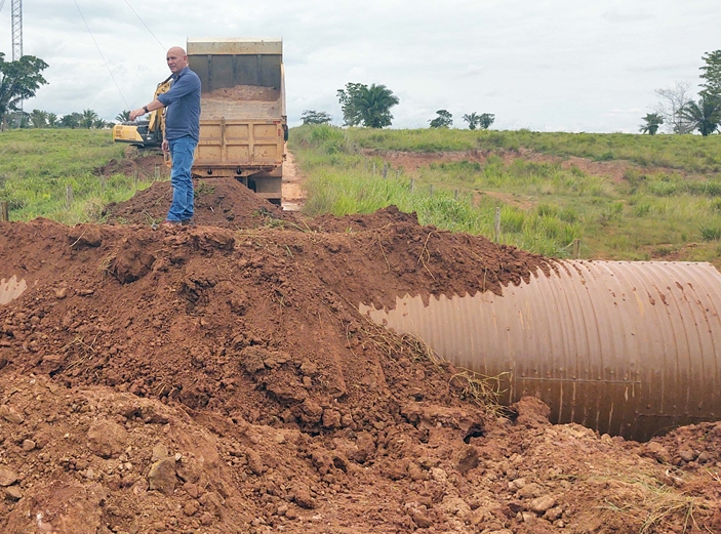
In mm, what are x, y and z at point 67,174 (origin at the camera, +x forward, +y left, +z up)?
(22489, 10356, 3258)

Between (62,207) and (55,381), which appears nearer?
(55,381)

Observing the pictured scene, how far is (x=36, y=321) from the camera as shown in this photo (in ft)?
14.9

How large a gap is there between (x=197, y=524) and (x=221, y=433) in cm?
91

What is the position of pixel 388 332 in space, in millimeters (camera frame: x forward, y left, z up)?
(4700, -206, -488)

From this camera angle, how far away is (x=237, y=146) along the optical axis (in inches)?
455

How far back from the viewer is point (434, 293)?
4985mm

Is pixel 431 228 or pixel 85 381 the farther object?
pixel 431 228

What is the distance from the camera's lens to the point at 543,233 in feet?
47.0

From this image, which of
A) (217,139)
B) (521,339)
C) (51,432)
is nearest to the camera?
(51,432)

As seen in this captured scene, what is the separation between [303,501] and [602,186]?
24.4 m

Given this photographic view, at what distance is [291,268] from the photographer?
478 cm

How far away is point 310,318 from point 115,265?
1.58 metres

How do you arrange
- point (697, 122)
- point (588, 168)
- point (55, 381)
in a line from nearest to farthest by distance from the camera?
point (55, 381)
point (588, 168)
point (697, 122)

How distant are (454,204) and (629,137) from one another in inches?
1117

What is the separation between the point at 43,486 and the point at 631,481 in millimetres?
2659

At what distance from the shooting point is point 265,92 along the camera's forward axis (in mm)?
13339

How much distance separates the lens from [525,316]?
15.9 ft

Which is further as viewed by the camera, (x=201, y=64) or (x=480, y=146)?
(x=480, y=146)

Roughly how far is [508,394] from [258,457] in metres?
2.14

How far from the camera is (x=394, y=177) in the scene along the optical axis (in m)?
19.2

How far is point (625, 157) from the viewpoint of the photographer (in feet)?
105

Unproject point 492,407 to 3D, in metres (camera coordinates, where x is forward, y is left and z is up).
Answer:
(4.52, -0.95, -1.01)
